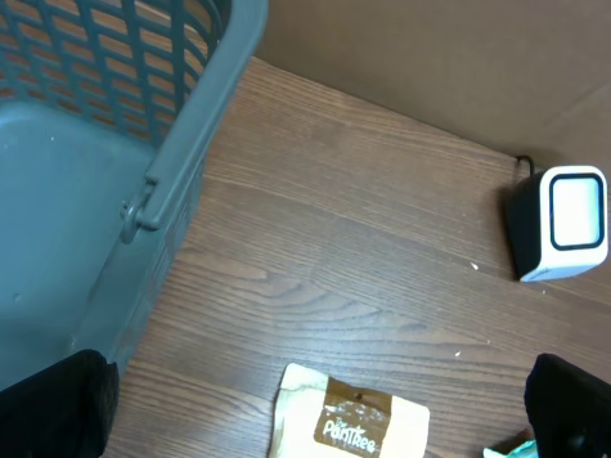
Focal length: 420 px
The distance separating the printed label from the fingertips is 346mm.
